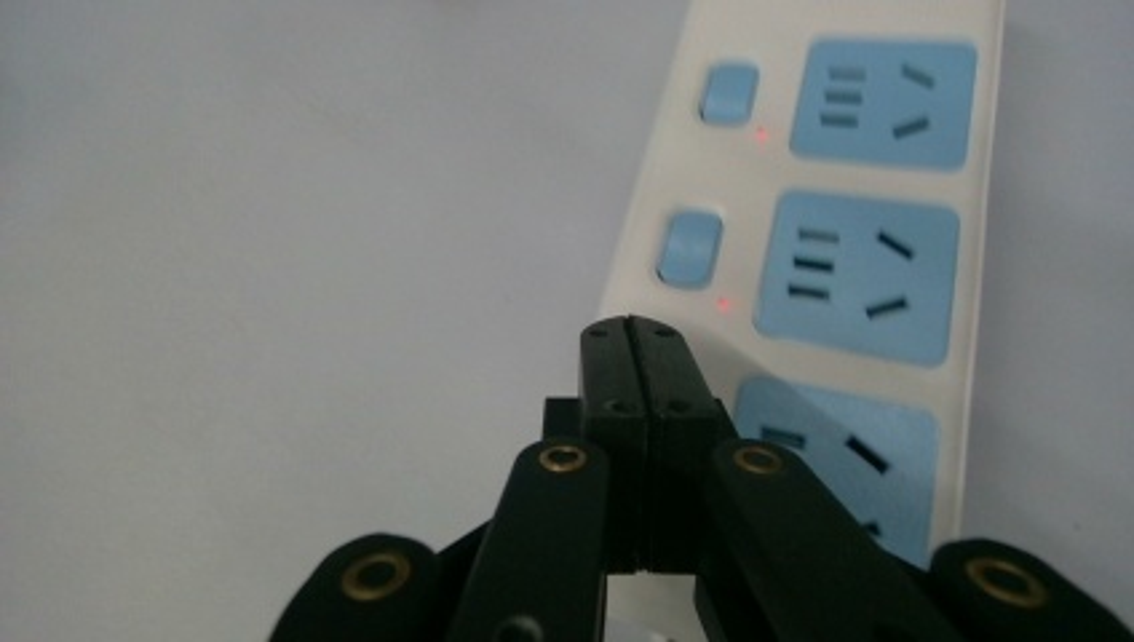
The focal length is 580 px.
Prompt: Suppose the left side of the image were blacked out. Would the power strip be hidden?
A: no B: yes
Response: A

Prompt: To keep the power strip in view, which half of the photo should you cover, the right or left?
A: right B: left
Response: B

